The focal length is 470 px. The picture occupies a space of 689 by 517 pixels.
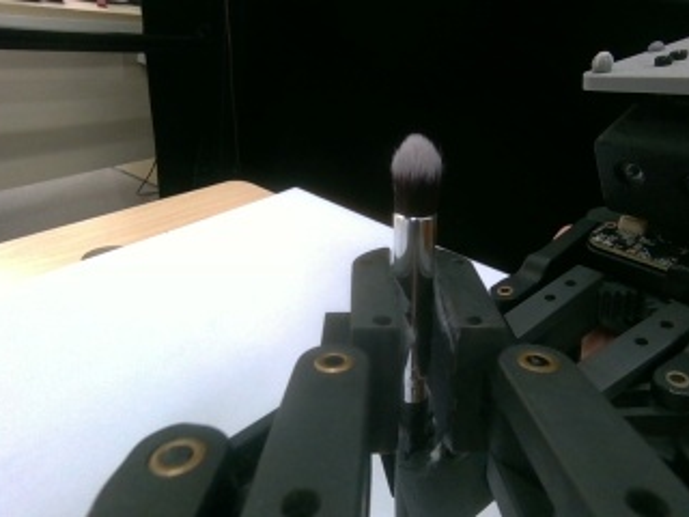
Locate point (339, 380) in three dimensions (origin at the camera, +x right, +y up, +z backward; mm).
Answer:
(-1, -17, -66)

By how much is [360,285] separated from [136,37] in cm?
128.6

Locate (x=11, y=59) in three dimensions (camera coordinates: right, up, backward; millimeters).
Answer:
(-911, 547, -1313)

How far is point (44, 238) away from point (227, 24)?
3.457 feet

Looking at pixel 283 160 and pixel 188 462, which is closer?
pixel 188 462

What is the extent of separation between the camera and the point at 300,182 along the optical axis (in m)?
1.366

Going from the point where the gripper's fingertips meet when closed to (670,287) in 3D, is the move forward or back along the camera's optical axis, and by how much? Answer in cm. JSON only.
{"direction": "forward", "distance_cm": 2.1}

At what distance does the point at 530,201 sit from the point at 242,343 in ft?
2.562

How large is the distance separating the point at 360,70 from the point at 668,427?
1.113m

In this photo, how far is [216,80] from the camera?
53.03 inches

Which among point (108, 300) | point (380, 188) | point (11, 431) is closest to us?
point (11, 431)

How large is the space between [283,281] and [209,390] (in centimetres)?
14.2

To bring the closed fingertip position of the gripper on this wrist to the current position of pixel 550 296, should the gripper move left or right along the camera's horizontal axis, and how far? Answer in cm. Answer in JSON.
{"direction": "right", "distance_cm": 5.5}

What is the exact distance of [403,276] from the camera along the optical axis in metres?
0.089

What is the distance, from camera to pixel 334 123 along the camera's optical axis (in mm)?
1204

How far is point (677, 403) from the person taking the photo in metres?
0.103

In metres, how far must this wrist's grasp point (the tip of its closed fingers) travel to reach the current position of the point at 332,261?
0.356

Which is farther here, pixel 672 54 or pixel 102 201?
pixel 102 201

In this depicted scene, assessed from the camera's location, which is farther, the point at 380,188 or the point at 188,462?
the point at 380,188

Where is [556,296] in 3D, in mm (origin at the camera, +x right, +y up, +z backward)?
(71, -13, -153)

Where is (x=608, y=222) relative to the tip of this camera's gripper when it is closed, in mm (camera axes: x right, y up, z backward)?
(83, 21, -55)

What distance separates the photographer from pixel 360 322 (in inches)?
3.08

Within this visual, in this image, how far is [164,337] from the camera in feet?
1.110

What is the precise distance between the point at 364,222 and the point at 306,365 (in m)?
0.492

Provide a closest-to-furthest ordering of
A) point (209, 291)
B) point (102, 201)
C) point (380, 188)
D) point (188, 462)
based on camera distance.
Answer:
point (188, 462) → point (209, 291) → point (380, 188) → point (102, 201)

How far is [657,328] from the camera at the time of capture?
0.121 m

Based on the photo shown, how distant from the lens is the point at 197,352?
329 millimetres
